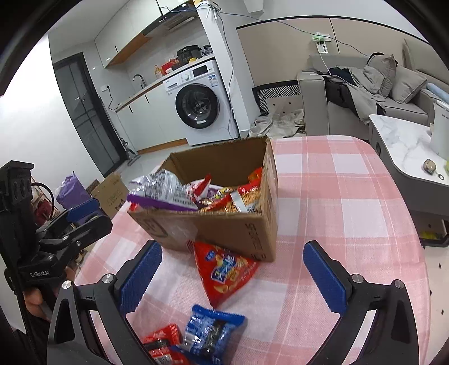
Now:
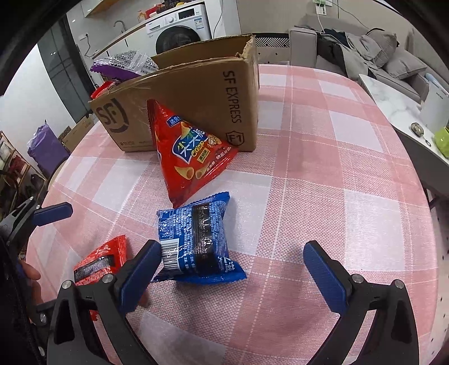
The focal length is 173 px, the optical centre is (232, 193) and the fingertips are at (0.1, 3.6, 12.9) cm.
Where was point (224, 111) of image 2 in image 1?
[248, 243]
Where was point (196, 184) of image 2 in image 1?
[229, 293]
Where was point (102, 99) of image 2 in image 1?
[141, 214]
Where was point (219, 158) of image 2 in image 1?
[246, 273]
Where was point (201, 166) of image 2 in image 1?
[233, 282]
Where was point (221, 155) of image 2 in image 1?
[248, 270]
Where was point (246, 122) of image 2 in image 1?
[266, 248]
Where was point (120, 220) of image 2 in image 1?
[169, 310]
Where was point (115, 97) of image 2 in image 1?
[154, 218]
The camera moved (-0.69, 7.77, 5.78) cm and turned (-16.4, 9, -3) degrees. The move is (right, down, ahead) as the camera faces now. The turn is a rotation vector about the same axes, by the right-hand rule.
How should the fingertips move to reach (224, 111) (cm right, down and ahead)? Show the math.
In image 1: (248, 243)
Lens distortion: too large to triangulate
Depth ≈ 14.8 cm
Right of the camera ≈ -0.8 cm
Down from the camera ≈ -7.7 cm
From the fingertips = (right, down, depth) - fingertips = (-0.8, -7.7, 14.8) - (0.1, 3.6, 12.9) = (-0.9, -11.3, 1.9) cm
If I closed now, would that point be between the fingertips? no
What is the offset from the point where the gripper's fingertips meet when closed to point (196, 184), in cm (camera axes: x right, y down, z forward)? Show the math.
In image 1: (229, 293)
Lens distortion: too large to triangulate
Depth ≈ 16.6 cm
Right of the camera = (x - centre x) * depth / focal length = (196 - 232) * 16.6 / 173 = -3.5 cm
Down from the camera = (y - centre y) * depth / focal length = (184 - 193) * 16.6 / 173 = -0.9 cm
From the fingertips = (right, down, depth) - fingertips = (-3.5, -0.9, 16.6) - (0.1, 3.6, 12.9) = (-3.6, -4.5, 3.7) cm
If I closed now, would that point be between the fingertips? no
